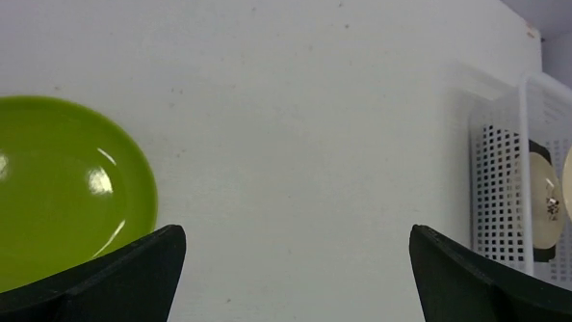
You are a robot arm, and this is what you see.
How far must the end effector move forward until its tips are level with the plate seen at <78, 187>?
Approx. 9.6 cm

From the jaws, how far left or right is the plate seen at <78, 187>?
Left: 16.6 cm

